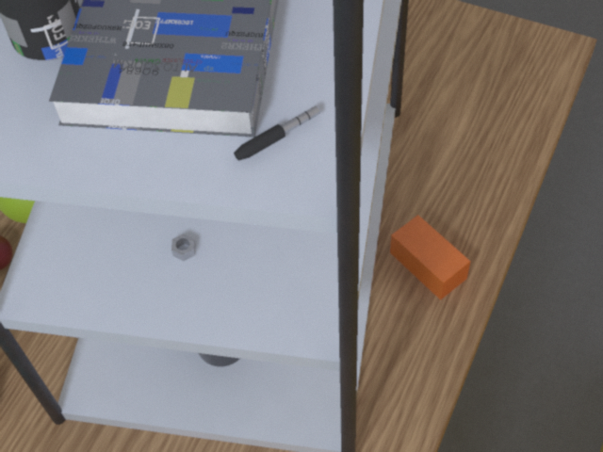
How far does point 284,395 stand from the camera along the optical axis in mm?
952

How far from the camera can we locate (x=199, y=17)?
25.17 inches

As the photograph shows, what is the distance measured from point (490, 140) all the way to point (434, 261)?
0.705 feet

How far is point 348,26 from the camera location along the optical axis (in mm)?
428

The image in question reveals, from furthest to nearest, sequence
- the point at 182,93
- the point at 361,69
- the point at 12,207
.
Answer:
the point at 12,207
the point at 182,93
the point at 361,69

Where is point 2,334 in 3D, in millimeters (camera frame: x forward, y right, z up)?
(796, -254, -93)

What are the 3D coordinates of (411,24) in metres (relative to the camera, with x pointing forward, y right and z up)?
(1.257, 0.148, 0.272)

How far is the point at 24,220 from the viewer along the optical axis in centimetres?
106.9

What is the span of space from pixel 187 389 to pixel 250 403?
68 mm

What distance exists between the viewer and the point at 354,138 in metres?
0.50

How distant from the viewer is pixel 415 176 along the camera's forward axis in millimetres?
1118

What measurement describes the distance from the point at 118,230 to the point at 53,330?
10.4 centimetres

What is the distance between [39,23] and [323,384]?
489mm

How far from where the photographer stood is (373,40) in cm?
65.6

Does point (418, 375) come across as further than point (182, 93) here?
Yes

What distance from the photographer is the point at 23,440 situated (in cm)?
95.6

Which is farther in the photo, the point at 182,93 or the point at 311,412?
the point at 311,412

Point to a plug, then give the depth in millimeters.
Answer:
[273, 135], 601 millimeters

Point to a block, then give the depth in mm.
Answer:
(430, 257), 1010 mm
